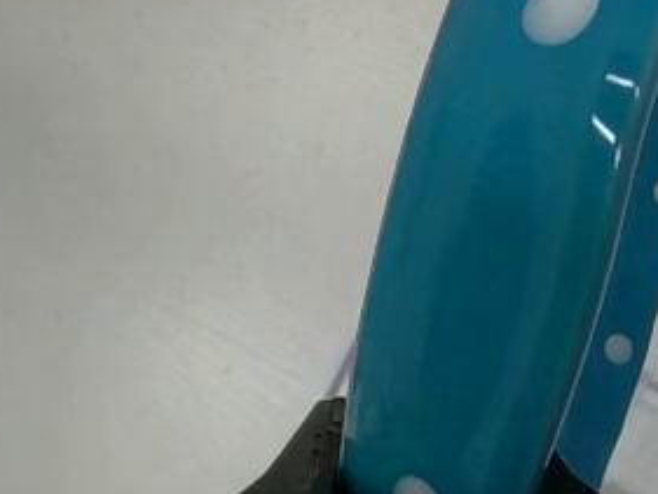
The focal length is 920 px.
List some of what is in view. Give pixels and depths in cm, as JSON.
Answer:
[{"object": "teal plate", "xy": [567, 111], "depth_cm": 8.8}, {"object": "upright blue plate", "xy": [532, 179], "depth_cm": 9.0}]

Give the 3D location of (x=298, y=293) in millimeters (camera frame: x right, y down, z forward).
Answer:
(-15, 24, 477)

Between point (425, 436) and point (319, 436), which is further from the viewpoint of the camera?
point (319, 436)

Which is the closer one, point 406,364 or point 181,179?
point 406,364

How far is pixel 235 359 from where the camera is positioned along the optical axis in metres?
0.488

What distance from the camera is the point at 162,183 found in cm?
51.2

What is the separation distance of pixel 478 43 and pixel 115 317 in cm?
44.7

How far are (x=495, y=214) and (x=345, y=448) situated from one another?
3.6 cm

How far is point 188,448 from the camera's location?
49.4 centimetres

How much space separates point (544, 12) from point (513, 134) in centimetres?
1.2

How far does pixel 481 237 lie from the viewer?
9.2cm

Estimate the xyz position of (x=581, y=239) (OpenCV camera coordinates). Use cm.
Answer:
(2.5, -0.1, 8.9)

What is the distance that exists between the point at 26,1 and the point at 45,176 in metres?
0.104

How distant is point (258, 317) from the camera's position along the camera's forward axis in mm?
485

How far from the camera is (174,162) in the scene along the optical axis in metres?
0.510

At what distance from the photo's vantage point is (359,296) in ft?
1.525

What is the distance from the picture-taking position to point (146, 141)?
517 mm

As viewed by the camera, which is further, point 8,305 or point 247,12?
point 8,305
